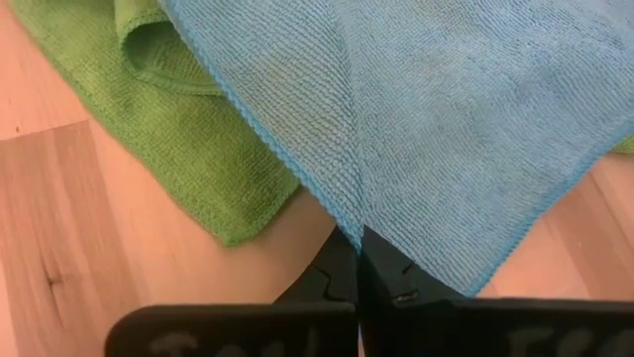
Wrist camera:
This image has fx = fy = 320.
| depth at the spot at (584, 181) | 16.1 cm. |
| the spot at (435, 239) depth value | 12.7 cm. |
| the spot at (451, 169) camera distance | 13.7 cm. |
